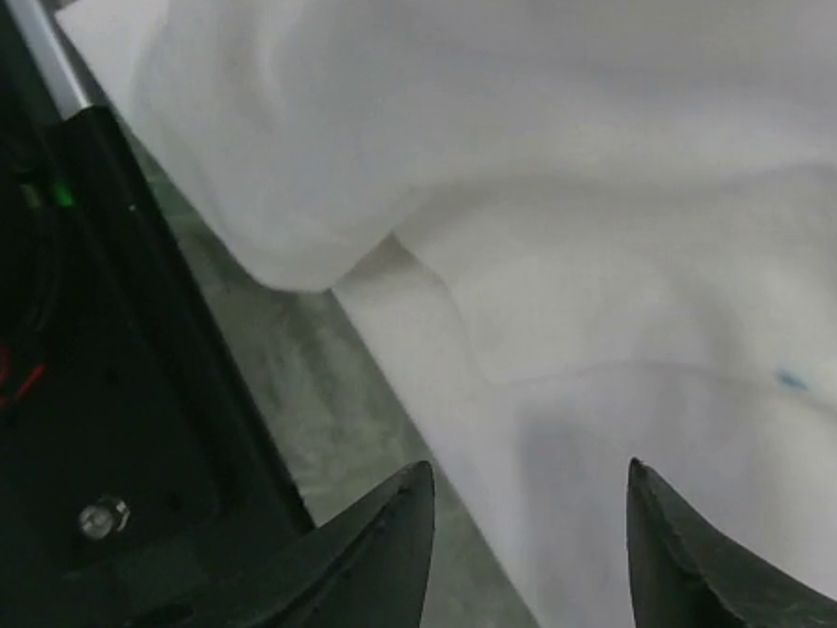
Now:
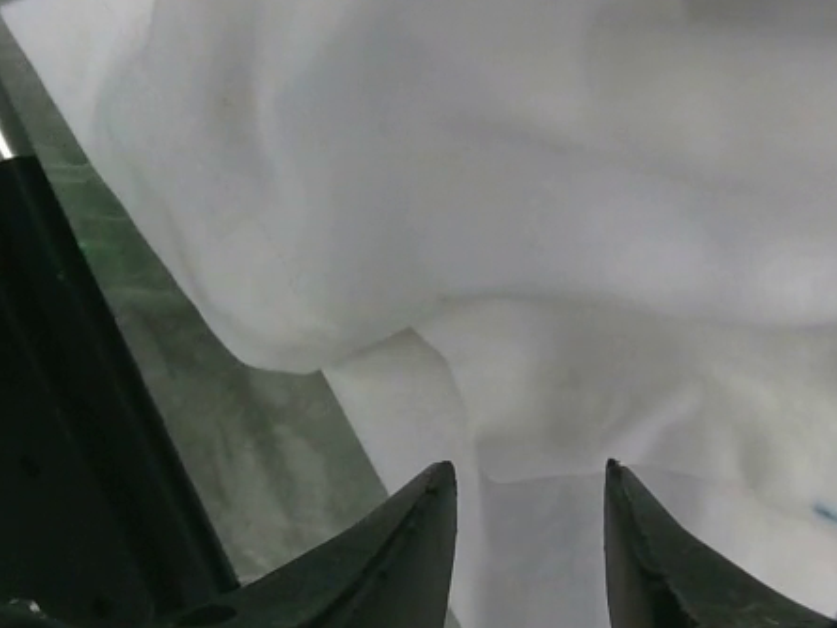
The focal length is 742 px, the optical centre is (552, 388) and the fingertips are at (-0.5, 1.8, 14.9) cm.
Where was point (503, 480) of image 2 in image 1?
[500, 381]
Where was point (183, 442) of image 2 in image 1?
[239, 351]
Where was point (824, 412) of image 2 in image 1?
[770, 279]
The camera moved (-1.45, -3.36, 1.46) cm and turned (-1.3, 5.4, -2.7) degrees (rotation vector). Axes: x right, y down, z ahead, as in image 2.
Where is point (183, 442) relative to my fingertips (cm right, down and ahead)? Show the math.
Match in image 1: (239, 351)
Lens distortion: small
With the camera's turn undone = (239, 351) rotated by (1.3, -5.4, 2.7) degrees = (155, 315)
Disparity in y = 315 − 442 = -127 px
Pixels from centre = 315 − 388 = -73 px
Depth = (focal length × move down − pixels from centre × move ahead) ÷ disparity = (742 × (-3.36) − (-73) × 1.46) ÷ (-127) = (-2493.12 − (-106.58)) ÷ (-127) = -2386.54 ÷ (-127) = 18.8 cm
Right of the camera = (x − centre x) × depth ÷ focal length = (183 − 552) × 18.8 ÷ 742 = -9.3 cm
Down from the camera = (y − centre y) × depth ÷ focal length = (442 − 388) × 18.8 ÷ 742 = 1.4 cm
From the fingertips = (right, down, depth) − fingertips = (-9.3, 1.4, 18.8) − (-0.5, 1.8, 14.9) = (-8.8, -0.4, 3.9) cm
Between the fingers? no
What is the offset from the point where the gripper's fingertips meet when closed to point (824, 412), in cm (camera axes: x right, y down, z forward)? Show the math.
Match in image 1: (770, 279)
Lens distortion: small
With the camera's turn undone = (770, 279) rotated by (1.3, -5.4, 2.7) degrees = (702, 273)
Disparity in y = 273 − 412 = -139 px
Pixels from centre = 273 − 388 = -115 px
Depth = (focal length × move down − pixels from centre × move ahead) ÷ disparity = (742 × (-3.36) − (-115) × 1.46) ÷ (-139) = (-2493.12 − (-167.9)) ÷ (-139) = -2325.22 ÷ (-139) = 16.7 cm
Right of the camera = (x − centre x) × depth ÷ focal length = (824 − 552) × 16.7 ÷ 742 = 6.1 cm
Down from the camera = (y − centre y) × depth ÷ focal length = (412 − 388) × 16.7 ÷ 742 = 0.5 cm
From the fingertips = (right, down, depth) − fingertips = (6.1, 0.5, 16.7) − (-0.5, 1.8, 14.9) = (6.6, -1.3, 1.8) cm
Between the fingers? no
